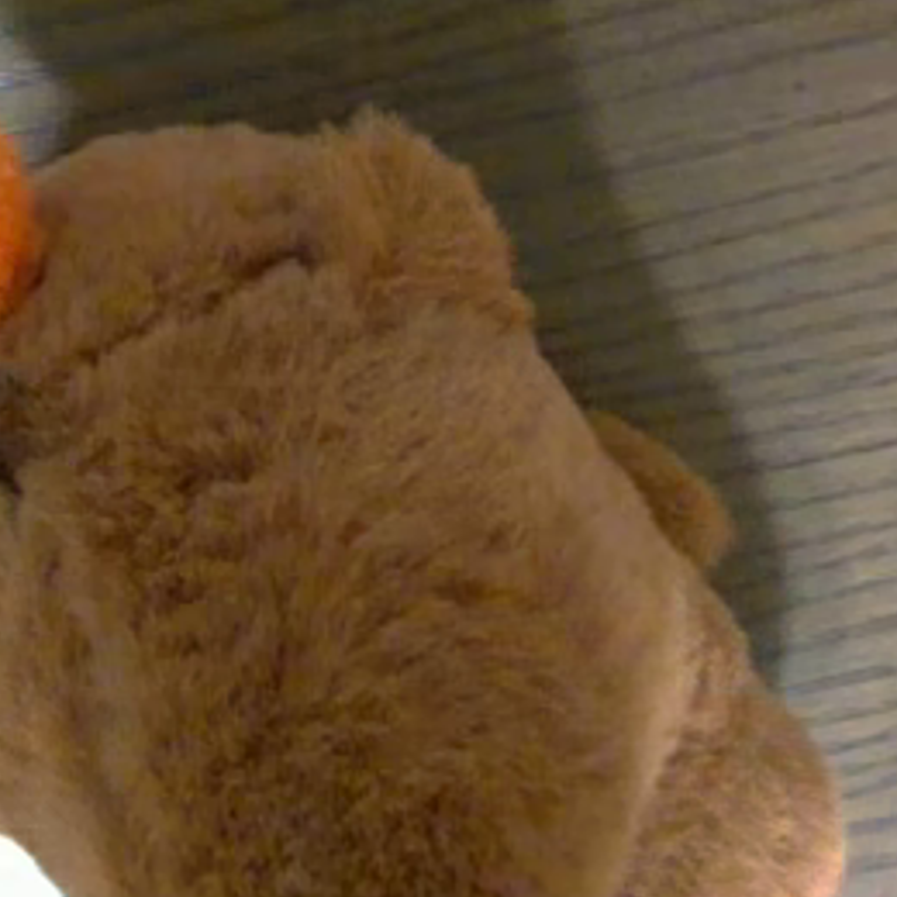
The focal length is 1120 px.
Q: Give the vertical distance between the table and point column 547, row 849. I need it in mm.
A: Around 66 millimeters.
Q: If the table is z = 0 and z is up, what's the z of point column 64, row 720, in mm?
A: Around 59 millimeters.
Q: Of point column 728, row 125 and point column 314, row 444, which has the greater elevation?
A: Point column 314, row 444.
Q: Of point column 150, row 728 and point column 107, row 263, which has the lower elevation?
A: Point column 107, row 263.
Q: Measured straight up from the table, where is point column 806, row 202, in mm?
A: Around 0 millimeters.
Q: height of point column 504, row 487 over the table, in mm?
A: Around 50 millimeters.
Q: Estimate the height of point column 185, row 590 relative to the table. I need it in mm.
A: Around 57 millimeters.
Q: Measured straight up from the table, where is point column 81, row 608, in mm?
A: Around 56 millimeters.
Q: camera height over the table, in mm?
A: Around 127 millimeters.
